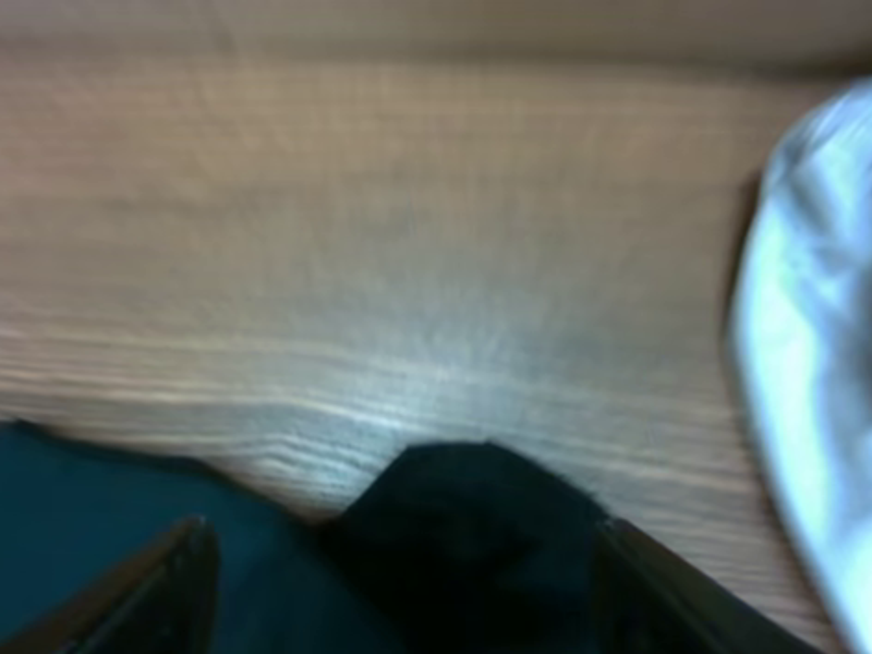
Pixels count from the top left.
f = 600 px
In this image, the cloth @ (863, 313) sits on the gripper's right.
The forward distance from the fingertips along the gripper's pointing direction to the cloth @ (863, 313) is 96 mm.
